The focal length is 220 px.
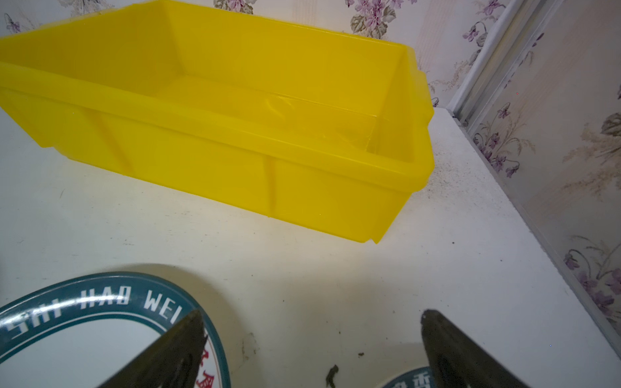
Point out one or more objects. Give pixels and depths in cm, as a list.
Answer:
- tabletop (331, 375): 14.5 cm
- bin (230, 169): 17.7 cm
- lettered plate (91, 307): 14.9 cm

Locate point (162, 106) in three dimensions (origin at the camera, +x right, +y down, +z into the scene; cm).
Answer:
(-9.9, -5.5, 14.9)

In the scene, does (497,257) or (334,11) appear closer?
(497,257)

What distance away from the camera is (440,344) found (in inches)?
3.09

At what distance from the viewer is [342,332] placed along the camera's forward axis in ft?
0.53

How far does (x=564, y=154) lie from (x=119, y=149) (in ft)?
1.66

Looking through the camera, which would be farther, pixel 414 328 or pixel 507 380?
pixel 414 328

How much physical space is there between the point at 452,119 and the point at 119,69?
0.49 meters

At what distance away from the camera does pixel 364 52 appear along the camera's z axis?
0.974 feet

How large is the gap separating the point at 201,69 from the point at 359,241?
357 millimetres

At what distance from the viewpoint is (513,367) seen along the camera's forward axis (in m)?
0.16

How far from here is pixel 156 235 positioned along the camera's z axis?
0.20m

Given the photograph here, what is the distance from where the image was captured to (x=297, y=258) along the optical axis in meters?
0.20

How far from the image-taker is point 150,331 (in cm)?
14.6

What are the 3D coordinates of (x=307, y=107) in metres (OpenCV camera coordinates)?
(-0.004, -0.125, 0.346)

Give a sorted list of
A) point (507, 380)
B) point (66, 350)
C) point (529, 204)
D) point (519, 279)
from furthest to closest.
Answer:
point (529, 204), point (519, 279), point (66, 350), point (507, 380)

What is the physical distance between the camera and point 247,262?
18.8 centimetres

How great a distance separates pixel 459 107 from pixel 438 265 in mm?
363
